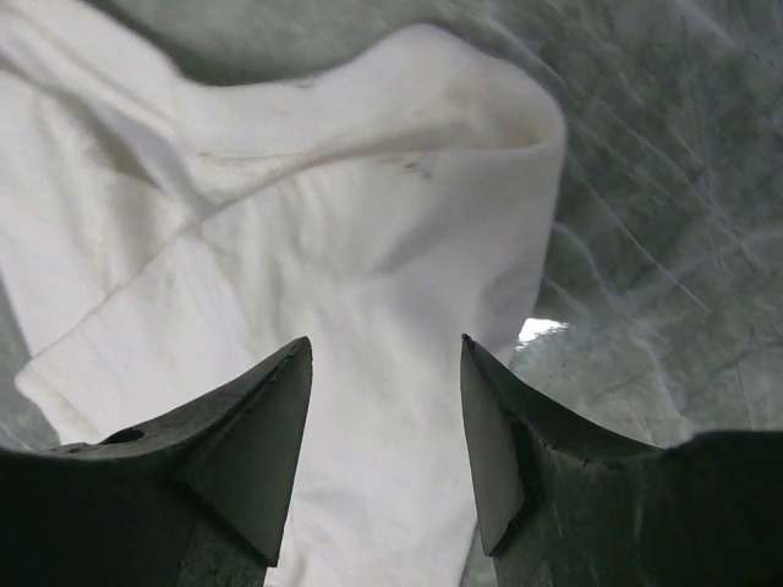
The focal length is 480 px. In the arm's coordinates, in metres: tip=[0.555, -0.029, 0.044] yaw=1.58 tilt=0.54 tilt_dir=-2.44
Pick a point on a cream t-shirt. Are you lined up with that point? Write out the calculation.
Cream t-shirt: pixel (306, 220)
Where the gripper would land: (414, 310)
Error right in the image ≈ -0.042 m
Error up in the image ≈ 0.028 m
Image right, in the arm's axes = (cos(yaw), sin(yaw)) = (cos(1.58), sin(1.58)) = (-0.009, 1.000)
Image up, in the arm's axes = (-sin(yaw), cos(yaw)) = (-1.000, -0.009)
Move = error right × image right + error up × image up = -0.042 × (-0.009, 1.000) + 0.028 × (-1.000, -0.009) = (-0.028, -0.042) m
New position = tip + move = (0.555, -0.029) + (-0.028, -0.042) = (0.527, -0.071) m
Length of the move = √((-0.028)² + (-0.042)²) = 0.050 m
Lined up (within 0.02 m)? 0.050 ≥ 0.02, so no
